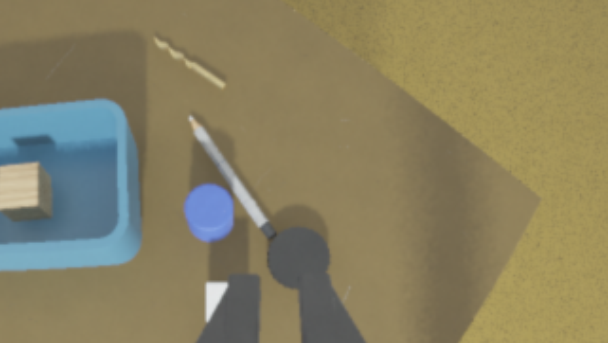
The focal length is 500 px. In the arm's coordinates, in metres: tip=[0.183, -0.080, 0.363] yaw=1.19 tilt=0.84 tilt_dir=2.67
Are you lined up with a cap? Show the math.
Cap: pixel (296, 256)
Going straight down, the gripper lands at: (248, 336)
Error right in the image ≈ 0.041 m
Error up in the image ≈ 0.069 m
Image right, in the arm's axes = (cos(yaw), sin(yaw)) = (cos(1.19), sin(1.19)) = (0.372, 0.928)
Image up, in the arm's axes = (-sin(yaw), cos(yaw)) = (-0.928, 0.372)
Move = error right · image right + error up · image up = 0.041 · (0.372, 0.928) + 0.069 · (-0.928, 0.372) = (-0.049, 0.064) m
New position = tip + move = (0.183, -0.080) + (-0.049, 0.064) = (0.134, -0.016) m
Length of the move = √((-0.049)² + 0.064²) = 0.081 m
Lined up (within 0.02 m)? 0.081 ≥ 0.02, so no
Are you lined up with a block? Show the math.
Block: pixel (23, 192)
Going straight down, the gripper lands at: (248, 336)
Error right in the image ≈ -0.197 m
Error up in the image ≈ 0.107 m
Image right, in the arm's axes = (cos(yaw), sin(yaw)) = (cos(1.19), sin(1.19)) = (0.372, 0.928)
Image up, in the arm's axes = (-sin(yaw), cos(yaw)) = (-0.928, 0.372)
Move = error right · image right + error up · image up = -0.197 · (0.372, 0.928) + 0.107 · (-0.928, 0.372) = (-0.173, -0.143) m
New position = tip + move = (0.183, -0.080) + (-0.173, -0.143) = (0.010, -0.223) m
Length of the move = √((-0.173)² + (-0.143)²) = 0.224 m
Lined up (within 0.02 m)? 0.224 ≥ 0.02, so no
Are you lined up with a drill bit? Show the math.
Drill bit: pixel (192, 65)
Going straight down, the gripper lands at: (248, 336)
Error right in the image ≈ -0.060 m
Error up in the image ≈ 0.263 m
Image right, in the arm's axes = (cos(yaw), sin(yaw)) = (cos(1.19), sin(1.19)) = (0.372, 0.928)
Image up, in the arm's axes = (-sin(yaw), cos(yaw)) = (-0.928, 0.372)
Move = error right · image right + error up · image up = -0.060 · (0.372, 0.928) + 0.263 · (-0.928, 0.372) = (-0.266, 0.042) m
New position = tip + move = (0.183, -0.080) + (-0.266, 0.042) = (-0.083, -0.038) m
Length of the move = √((-0.266)² + 0.042²) = 0.269 m
Lined up (within 0.02 m)? 0.269 ≥ 0.02, so no
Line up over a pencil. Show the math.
Pencil: pixel (233, 180)
Going straight down, the gripper lands at: (248, 336)
Error right in the image ≈ -0.013 m
Error up in the image ≈ 0.139 m
Image right, in the arm's axes = (cos(yaw), sin(yaw)) = (cos(1.19), sin(1.19)) = (0.372, 0.928)
Image up, in the arm's axes = (-sin(yaw), cos(yaw)) = (-0.928, 0.372)
Move = error right · image right + error up · image up = -0.013 · (0.372, 0.928) + 0.139 · (-0.928, 0.372) = (-0.134, 0.040) m
New position = tip + move = (0.183, -0.080) + (-0.134, 0.040) = (0.049, -0.040) m
Length of the move = √((-0.134)² + 0.040²) = 0.140 m
Lined up before moving (within 0.02 m)? 0.140 ≥ 0.02, so no
